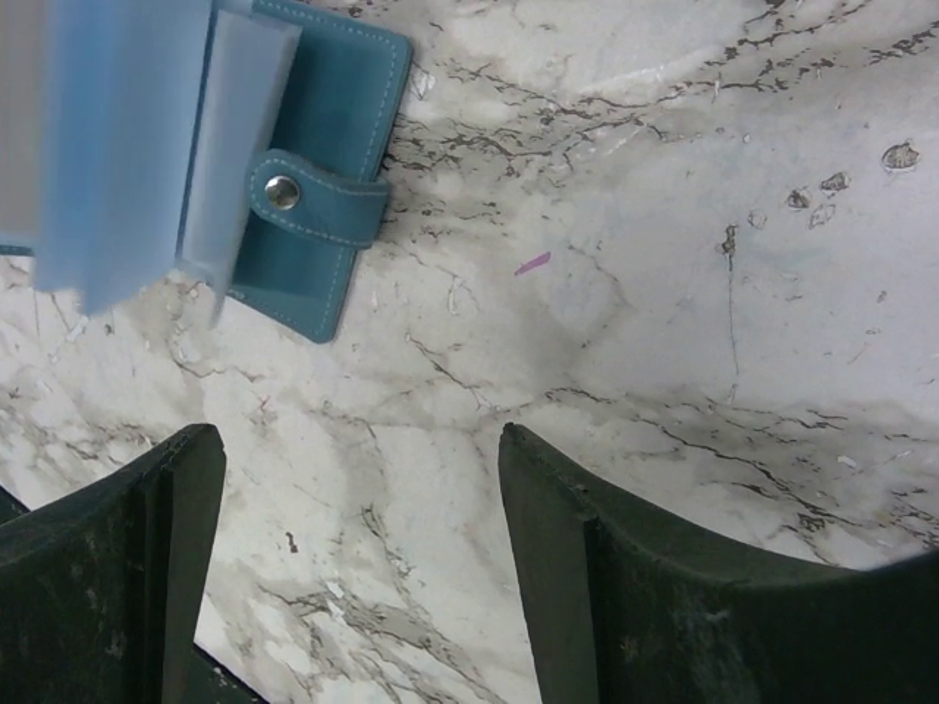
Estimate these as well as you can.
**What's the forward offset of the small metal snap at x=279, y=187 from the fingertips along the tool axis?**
7.2 cm

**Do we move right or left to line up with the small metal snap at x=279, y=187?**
left

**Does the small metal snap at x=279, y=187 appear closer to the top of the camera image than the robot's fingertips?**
yes

